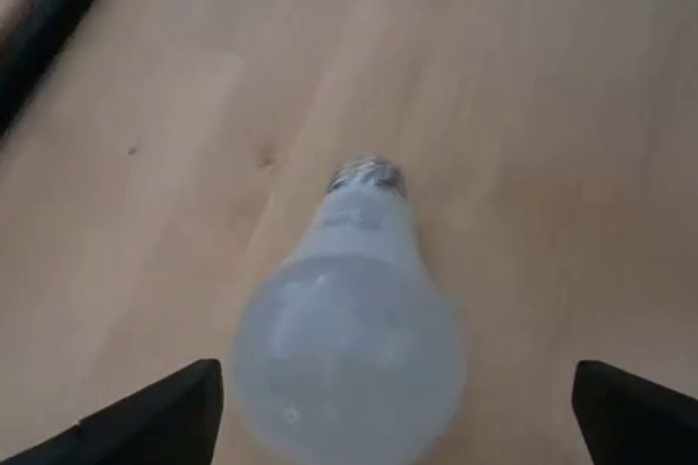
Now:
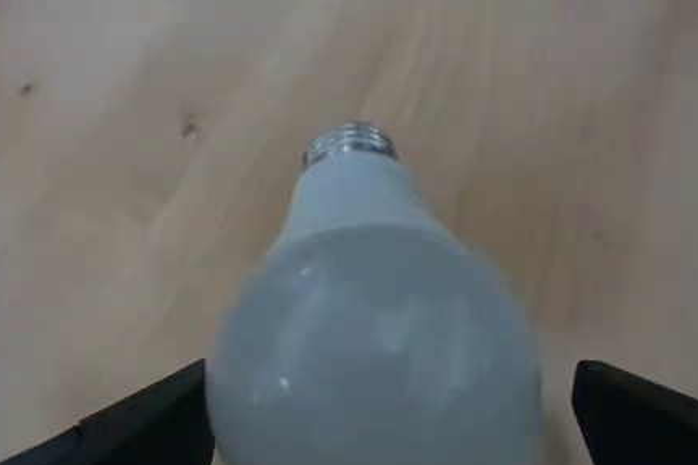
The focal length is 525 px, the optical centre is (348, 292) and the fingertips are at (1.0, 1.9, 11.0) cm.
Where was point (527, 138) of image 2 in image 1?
[546, 134]
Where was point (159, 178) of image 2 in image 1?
[247, 202]
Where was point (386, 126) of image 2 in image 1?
[423, 141]
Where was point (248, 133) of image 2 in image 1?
[312, 158]
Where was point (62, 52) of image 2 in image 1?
[154, 117]
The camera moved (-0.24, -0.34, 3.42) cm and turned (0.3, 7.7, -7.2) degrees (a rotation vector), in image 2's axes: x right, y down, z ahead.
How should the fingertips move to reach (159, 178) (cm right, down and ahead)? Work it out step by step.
In image 1: (247, 202)
Lens distortion: small
Corrected for the turn = (247, 202) rotated by (-0.3, -7.7, 7.2) degrees = (184, 185)
Disparity in x = 184 - 159 = 25 px
Pixels from centre = 184 - 348 = -164 px
Depth = (focal length × move right - pixels from centre × move ahead) / disparity = (525 × (-0.24) - (-164) × 3.42) / 25 = (-126 - (-560.88)) / 25 = 434.88 / 25 = 17.4 cm
Right of the camera = (x - centre x) × depth / focal length = (159 - 348) × 17.4 / 525 = -6.3 cm
Down from the camera = (y - centre y) × depth / focal length = (178 - 292) × 17.4 / 525 = -3.8 cm
From the fingertips = (right, down, depth) - fingertips = (-6.3, -3.8, 17.4) - (1.0, 1.9, 11.0) = (-7.3, -5.7, 6.4) cm
If I closed now, would that point be between the fingertips? no
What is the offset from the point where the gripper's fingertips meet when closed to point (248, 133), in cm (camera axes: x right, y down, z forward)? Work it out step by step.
In image 1: (312, 158)
Lens distortion: small
Corrected for the turn = (312, 158) rotated by (-0.3, -7.7, 7.2) degrees = (258, 151)
Disparity in y = 151 - 133 = 18 px
Pixels from centre = 151 - 292 = -141 px
Depth = (focal length × move down - pixels from centre × move ahead) / disparity = (525 × (-0.34) - (-141) × 3.42) / 18 = (-178.5 - (-482.22)) / 18 = 303.72 / 18 = 16.9 cm
Right of the camera = (x - centre x) × depth / focal length = (248 - 348) × 16.9 / 525 = -3.2 cm
Down from the camera = (y - centre y) × depth / focal length = (133 - 292) × 16.9 / 525 = -5.1 cm
From the fingertips = (right, down, depth) - fingertips = (-3.2, -5.1, 16.9) - (1.0, 1.9, 11.0) = (-4.2, -7.0, 5.9) cm
If I closed now, would that point be between the fingertips? no
